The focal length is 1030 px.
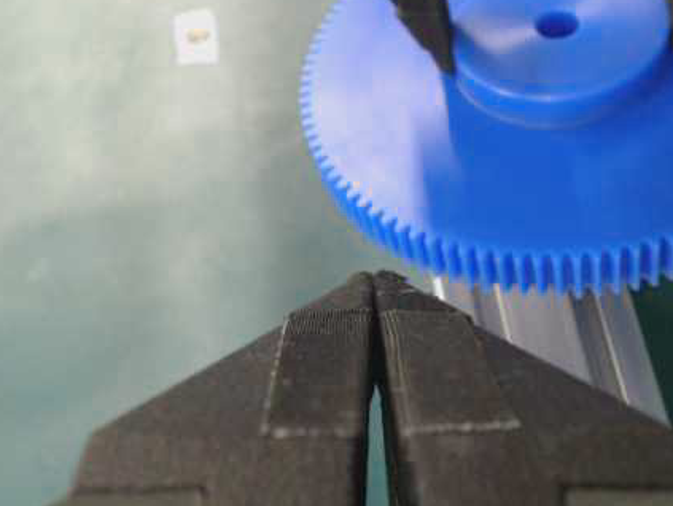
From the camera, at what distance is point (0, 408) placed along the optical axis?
1.190 feet

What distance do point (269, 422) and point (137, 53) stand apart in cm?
36.7

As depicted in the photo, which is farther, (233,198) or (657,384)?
(233,198)

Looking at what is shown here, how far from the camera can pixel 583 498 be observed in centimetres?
8.2

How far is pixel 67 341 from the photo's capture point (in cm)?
37.2

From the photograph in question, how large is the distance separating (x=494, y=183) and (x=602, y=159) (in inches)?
0.84

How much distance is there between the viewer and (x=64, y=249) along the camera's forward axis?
0.395 m

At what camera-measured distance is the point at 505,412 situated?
99mm

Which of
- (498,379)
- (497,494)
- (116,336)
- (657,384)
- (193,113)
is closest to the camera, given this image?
(497,494)

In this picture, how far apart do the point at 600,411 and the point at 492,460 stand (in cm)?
1.5

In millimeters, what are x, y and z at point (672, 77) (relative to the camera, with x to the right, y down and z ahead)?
(67, -35, 206)

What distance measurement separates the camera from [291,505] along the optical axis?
0.084 meters

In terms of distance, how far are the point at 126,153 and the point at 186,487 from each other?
34.2cm

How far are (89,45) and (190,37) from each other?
0.045 meters

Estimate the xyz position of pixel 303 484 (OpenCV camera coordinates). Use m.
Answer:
(-0.003, 0.020, 0.087)

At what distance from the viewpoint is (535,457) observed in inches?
3.51

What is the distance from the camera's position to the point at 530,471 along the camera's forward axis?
0.086 meters

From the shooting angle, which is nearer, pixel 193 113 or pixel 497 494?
pixel 497 494

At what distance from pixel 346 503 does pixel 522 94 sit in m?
0.134

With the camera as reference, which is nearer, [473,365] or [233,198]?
[473,365]

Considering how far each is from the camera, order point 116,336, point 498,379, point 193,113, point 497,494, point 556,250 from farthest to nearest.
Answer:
point 193,113
point 116,336
point 556,250
point 498,379
point 497,494

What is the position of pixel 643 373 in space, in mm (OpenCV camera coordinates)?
(92, 36, 308)

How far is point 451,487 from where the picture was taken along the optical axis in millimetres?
88
